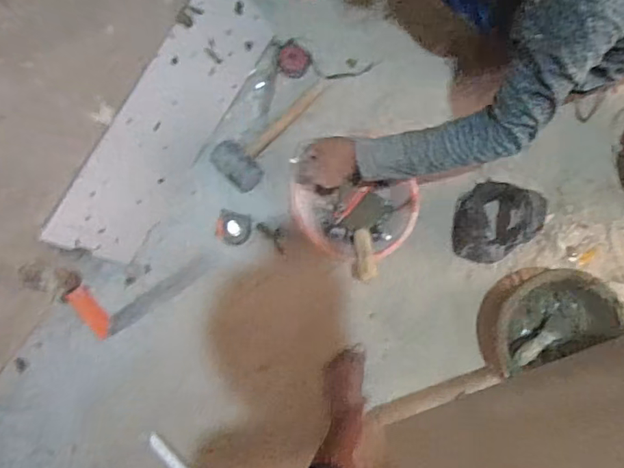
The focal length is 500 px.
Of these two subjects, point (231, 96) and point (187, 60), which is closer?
point (187, 60)

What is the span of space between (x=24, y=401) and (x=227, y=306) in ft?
1.63

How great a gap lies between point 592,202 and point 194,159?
2.911 feet

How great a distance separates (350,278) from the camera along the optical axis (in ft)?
3.76

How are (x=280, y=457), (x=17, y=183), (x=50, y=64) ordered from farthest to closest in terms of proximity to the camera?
1. (x=280, y=457)
2. (x=17, y=183)
3. (x=50, y=64)

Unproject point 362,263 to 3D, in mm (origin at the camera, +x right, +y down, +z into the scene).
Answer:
(100, 56, 933)

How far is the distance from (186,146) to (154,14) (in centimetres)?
28.1

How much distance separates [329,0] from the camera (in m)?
1.16

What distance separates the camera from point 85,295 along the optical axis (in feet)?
3.79

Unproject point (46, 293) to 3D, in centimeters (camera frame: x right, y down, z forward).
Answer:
(-53.1, 12.3, 107.9)

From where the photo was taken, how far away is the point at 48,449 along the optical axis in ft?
3.87

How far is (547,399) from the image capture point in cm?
71.9

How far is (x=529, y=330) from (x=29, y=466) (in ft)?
3.78

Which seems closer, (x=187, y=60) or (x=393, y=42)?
(x=187, y=60)

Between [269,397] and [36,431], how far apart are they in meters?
0.53

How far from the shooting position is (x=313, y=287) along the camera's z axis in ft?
3.79

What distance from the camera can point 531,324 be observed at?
40.32 inches

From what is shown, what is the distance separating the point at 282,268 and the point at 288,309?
96mm

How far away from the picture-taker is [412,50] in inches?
44.73

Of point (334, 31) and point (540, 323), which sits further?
point (334, 31)

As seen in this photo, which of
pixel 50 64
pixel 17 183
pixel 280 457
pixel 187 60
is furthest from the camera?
pixel 280 457

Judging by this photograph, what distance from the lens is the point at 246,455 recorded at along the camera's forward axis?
3.692 ft

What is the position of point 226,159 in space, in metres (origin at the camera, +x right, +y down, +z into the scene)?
(-0.172, -0.155, 1.087)
